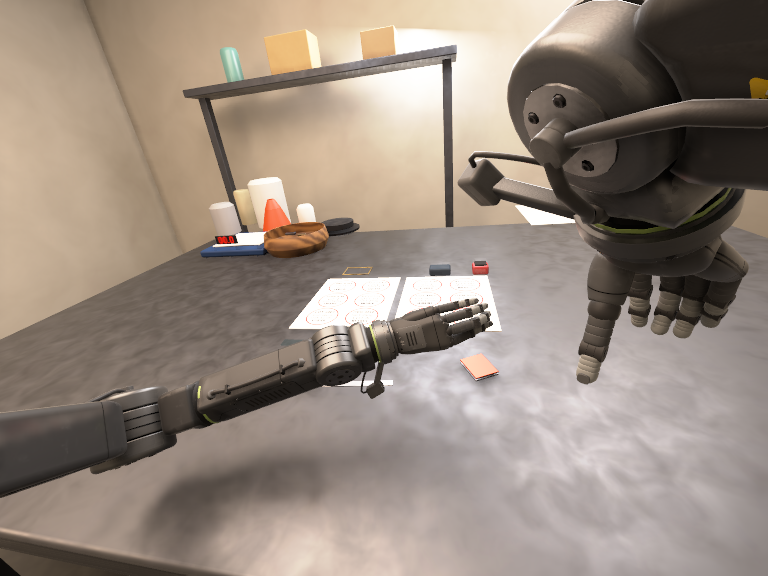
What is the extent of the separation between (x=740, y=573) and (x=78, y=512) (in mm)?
807

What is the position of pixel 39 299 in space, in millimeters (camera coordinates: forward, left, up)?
(1850, 1997, -67)

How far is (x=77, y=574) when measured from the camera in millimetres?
1072

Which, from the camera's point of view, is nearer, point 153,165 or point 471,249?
point 471,249

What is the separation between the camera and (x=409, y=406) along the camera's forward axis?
56.7cm

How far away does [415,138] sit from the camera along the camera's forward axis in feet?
6.885

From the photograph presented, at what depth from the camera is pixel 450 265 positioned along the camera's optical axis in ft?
3.721

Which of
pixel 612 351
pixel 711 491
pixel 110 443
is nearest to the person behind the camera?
pixel 110 443

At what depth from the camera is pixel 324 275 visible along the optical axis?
117.2 centimetres

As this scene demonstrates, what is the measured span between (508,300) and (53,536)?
94.6cm

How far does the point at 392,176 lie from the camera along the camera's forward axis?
2230 mm

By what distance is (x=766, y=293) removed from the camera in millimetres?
771

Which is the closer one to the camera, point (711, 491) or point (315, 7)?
point (711, 491)

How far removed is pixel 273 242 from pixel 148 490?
1035mm

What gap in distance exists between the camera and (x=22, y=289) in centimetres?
177.8

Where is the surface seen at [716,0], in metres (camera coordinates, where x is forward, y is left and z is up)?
(0.069, -0.071, 0.062)

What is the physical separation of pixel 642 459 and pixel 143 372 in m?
0.965

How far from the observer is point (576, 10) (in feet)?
0.330

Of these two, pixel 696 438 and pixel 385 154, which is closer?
pixel 696 438

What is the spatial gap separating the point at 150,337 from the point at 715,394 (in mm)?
1248

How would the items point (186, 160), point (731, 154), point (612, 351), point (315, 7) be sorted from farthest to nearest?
point (186, 160)
point (315, 7)
point (612, 351)
point (731, 154)

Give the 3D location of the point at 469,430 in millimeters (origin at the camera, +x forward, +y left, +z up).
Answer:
(509, -136, -227)

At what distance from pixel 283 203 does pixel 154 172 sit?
4.585ft
